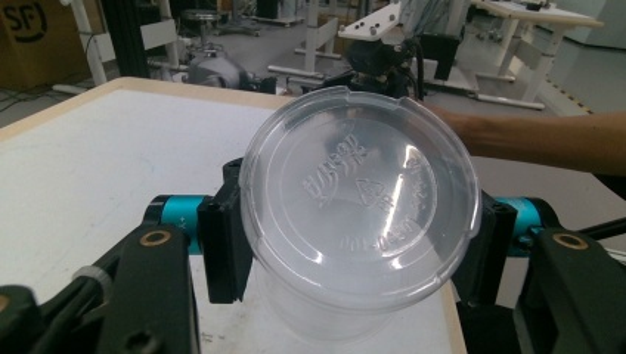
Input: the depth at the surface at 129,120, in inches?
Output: 18.2 inches
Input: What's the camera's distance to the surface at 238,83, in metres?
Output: 1.934 metres
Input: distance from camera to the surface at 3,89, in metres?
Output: 2.031 metres
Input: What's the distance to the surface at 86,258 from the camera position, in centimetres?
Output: 25.4 centimetres
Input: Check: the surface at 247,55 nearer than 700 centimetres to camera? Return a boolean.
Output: True
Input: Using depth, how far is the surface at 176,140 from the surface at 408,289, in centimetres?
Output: 40.6 centimetres
